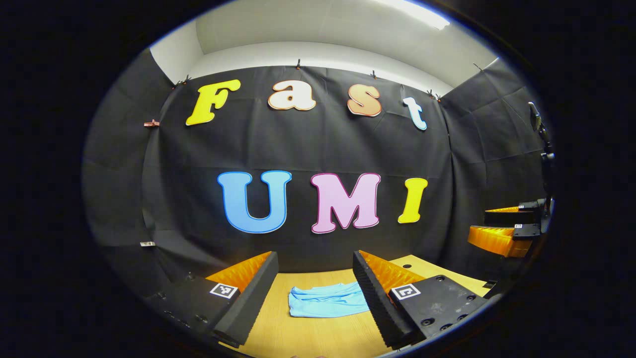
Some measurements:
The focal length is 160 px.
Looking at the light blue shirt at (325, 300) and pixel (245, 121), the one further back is pixel (245, 121).
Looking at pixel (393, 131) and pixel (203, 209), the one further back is pixel (393, 131).
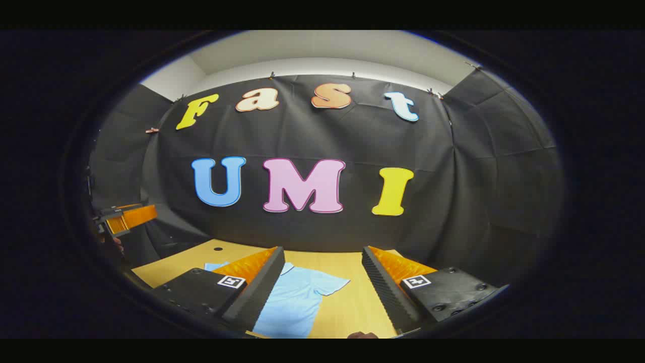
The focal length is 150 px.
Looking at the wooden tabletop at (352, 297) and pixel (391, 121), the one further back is pixel (391, 121).
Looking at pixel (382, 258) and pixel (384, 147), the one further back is pixel (384, 147).
